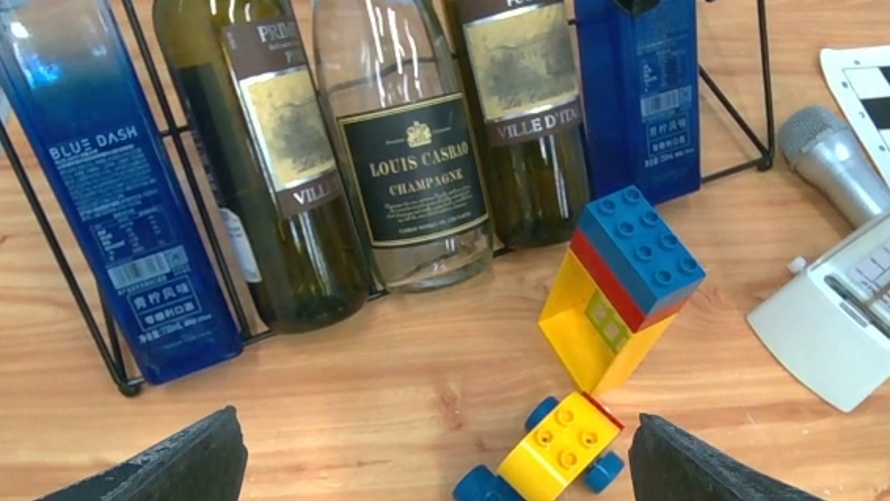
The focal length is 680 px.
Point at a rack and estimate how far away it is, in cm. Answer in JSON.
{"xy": [760, 160], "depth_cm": 54.6}
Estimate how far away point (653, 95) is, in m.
0.44
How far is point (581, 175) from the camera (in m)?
0.45
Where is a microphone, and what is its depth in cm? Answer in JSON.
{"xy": [815, 137], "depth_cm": 51.5}
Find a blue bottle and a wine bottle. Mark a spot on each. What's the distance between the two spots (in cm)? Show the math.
Blue bottle: at (35, 3), depth ≈ 31.5 cm
Wine bottle: at (223, 24), depth ≈ 34.7 cm
Offset in the image plane ≈ 7.9 cm
Depth offset = 34.7 - 31.5 = 3.2 cm
Distance = sqrt(offset in the image plane^2 + depth offset^2) = sqrt(7.9^2 + 3.2^2) = 8.5 cm
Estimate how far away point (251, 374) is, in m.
0.44
